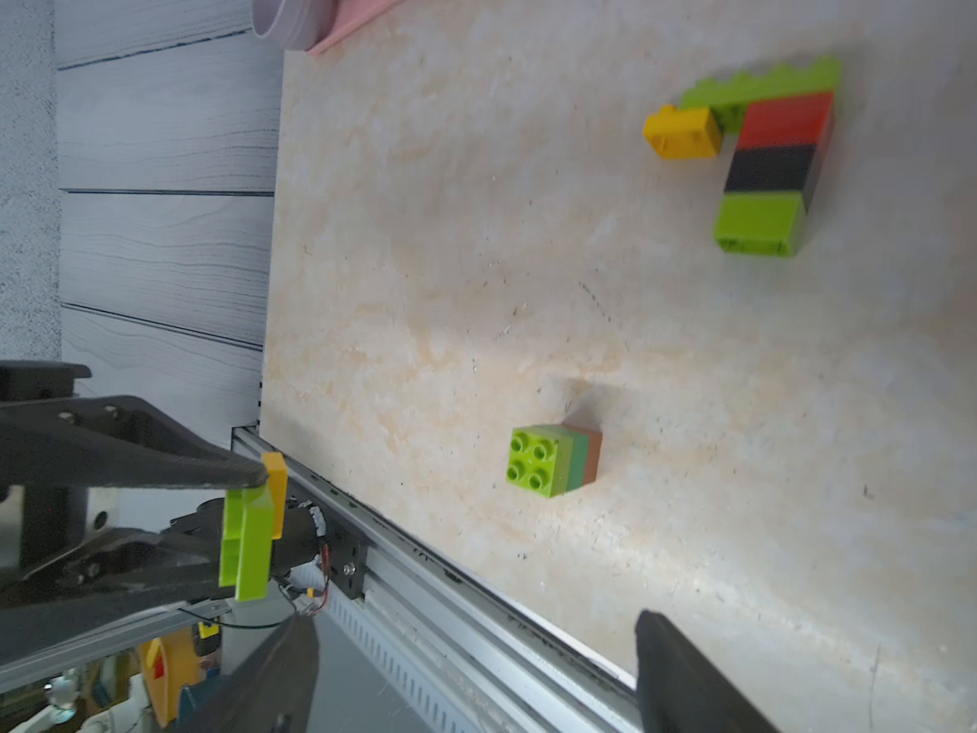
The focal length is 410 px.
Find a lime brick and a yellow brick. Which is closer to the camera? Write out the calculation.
Lime brick: pixel (540, 449), depth ~ 23.5 cm
Yellow brick: pixel (682, 133), depth ~ 21.1 cm
Depths: 21.1 < 23.5
Answer: yellow brick
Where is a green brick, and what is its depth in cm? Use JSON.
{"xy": [760, 220], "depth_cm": 18.6}
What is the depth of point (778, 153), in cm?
18.2
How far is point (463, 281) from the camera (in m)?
0.351
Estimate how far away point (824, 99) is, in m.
0.172
